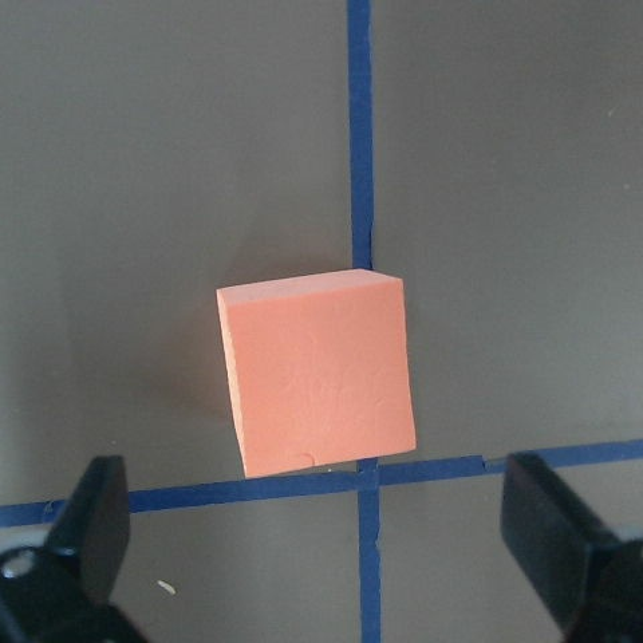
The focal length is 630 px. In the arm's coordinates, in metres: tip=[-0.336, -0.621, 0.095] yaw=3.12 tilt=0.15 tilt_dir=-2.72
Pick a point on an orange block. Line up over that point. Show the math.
Orange block: pixel (318, 374)
Where the gripper would land: (283, 409)
Error right in the picture ≈ 0.013 m
Error up in the picture ≈ 0.012 m
Picture right, in the arm's axes = (cos(yaw), sin(yaw)) = (cos(3.12), sin(3.12)) = (-1.000, 0.022)
Picture up, in the arm's axes = (-sin(yaw), cos(yaw)) = (-0.022, -1.000)
Move = error right × picture right + error up × picture up = 0.013 × (-1.000, 0.022) + 0.012 × (-0.022, -1.000) = (-0.013, -0.012) m
Goal = tip + move = (-0.336, -0.621) + (-0.013, -0.012) = (-0.349, -0.633) m
Length of the move = √((-0.013)² + (-0.012)²) = 0.018 m
Already lined up (within 0.02 m)? 0.018 < 0.02, so yes
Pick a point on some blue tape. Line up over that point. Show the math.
Blue tape: pixel (361, 134)
Where the gripper would land: (283, 409)
Error right in the picture ≈ 0.043 m
Error up in the picture ≈ 0.100 m
Picture right, in the arm's axes = (cos(yaw), sin(yaw)) = (cos(3.12), sin(3.12)) = (-1.000, 0.022)
Picture up, in the arm's axes = (-sin(yaw), cos(yaw)) = (-0.022, -1.000)
Move = error right × picture right + error up × picture up = 0.043 × (-1.000, 0.022) + 0.100 × (-0.022, -1.000) = (-0.045, -0.099) m
Goal = tip + move = (-0.336, -0.621) + (-0.045, -0.099) = (-0.381, -0.720) m
Length of the move = √((-0.045)² + (-0.099)²) = 0.109 m
Already lined up (within 0.02 m)? 0.109 ≥ 0.02, so no
